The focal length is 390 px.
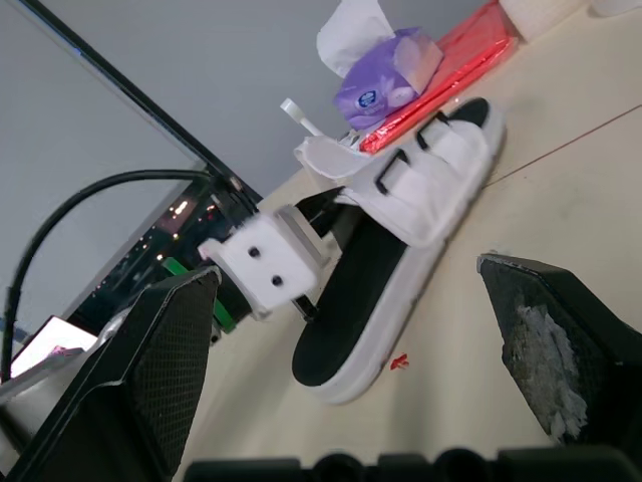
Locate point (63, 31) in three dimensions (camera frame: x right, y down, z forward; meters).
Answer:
(-0.596, -0.496, 0.889)

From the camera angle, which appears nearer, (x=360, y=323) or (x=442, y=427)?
(x=442, y=427)

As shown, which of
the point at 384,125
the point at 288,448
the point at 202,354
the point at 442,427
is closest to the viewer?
the point at 202,354

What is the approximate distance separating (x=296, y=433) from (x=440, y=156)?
20.3cm

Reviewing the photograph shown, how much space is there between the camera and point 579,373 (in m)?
0.06

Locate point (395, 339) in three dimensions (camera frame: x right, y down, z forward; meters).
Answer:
(0.044, 0.056, 0.235)

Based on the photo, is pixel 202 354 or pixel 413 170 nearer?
pixel 202 354

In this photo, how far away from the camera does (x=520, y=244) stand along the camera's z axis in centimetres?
21.4

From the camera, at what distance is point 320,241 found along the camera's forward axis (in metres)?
0.22

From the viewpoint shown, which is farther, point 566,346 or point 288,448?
point 288,448

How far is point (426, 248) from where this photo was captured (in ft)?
0.83

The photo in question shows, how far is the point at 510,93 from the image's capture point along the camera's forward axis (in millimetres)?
338

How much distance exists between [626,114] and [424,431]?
0.686 ft

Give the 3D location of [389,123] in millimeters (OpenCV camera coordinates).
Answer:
(85, -154, 489)

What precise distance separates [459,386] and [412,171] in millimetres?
139

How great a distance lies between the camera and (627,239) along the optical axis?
0.555ft

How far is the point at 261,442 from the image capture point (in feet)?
0.87

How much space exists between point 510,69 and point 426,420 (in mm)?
340

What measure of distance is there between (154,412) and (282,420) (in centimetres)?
21.9

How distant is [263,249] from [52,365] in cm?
14.5

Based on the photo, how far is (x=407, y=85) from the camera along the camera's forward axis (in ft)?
1.52

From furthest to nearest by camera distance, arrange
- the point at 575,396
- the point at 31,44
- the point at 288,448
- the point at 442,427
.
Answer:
the point at 31,44
the point at 288,448
the point at 442,427
the point at 575,396

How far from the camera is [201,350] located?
0.09 meters
